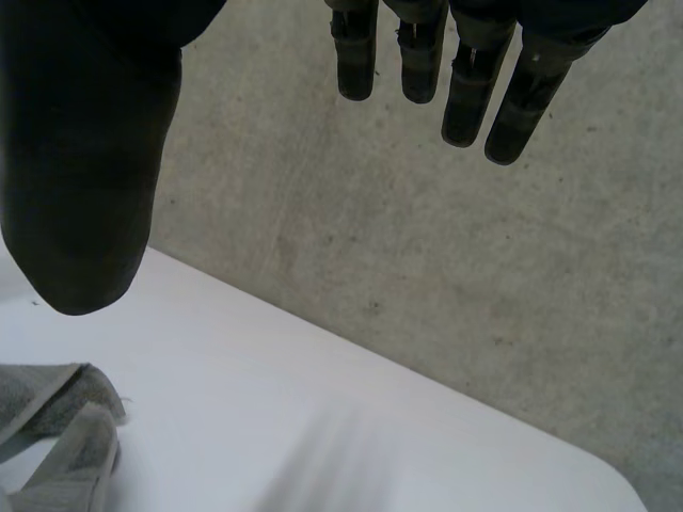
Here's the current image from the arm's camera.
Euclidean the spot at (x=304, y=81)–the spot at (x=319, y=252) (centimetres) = 28.2
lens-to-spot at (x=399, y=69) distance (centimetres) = 64.2
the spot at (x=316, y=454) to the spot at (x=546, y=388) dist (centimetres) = 41.1
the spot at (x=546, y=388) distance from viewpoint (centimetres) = 65.4
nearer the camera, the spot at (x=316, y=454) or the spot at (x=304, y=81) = spot at (x=316, y=454)
